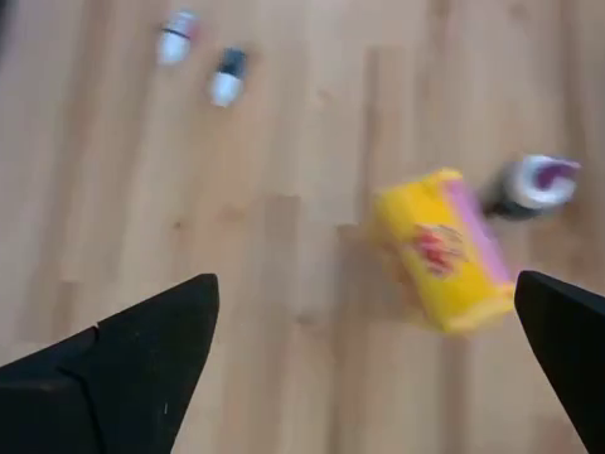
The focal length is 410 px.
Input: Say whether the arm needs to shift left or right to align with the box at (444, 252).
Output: right
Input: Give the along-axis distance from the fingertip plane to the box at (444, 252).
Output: 0.073 m
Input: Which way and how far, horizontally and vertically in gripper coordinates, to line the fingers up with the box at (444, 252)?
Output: 0.037 m to the right and 0.021 m down
